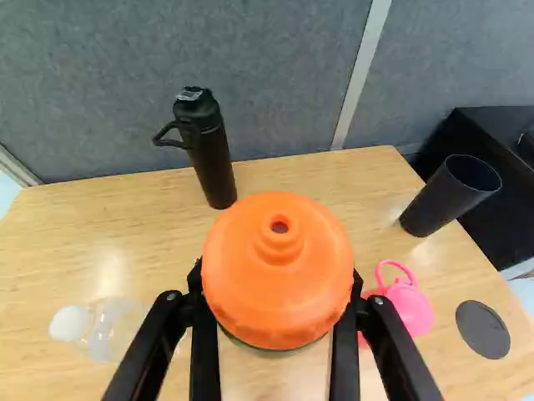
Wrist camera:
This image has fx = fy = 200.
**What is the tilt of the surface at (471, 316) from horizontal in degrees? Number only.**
1

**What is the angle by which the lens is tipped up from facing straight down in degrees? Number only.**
39

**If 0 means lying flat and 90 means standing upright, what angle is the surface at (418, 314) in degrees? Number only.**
3

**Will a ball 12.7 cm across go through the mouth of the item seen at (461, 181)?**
nope

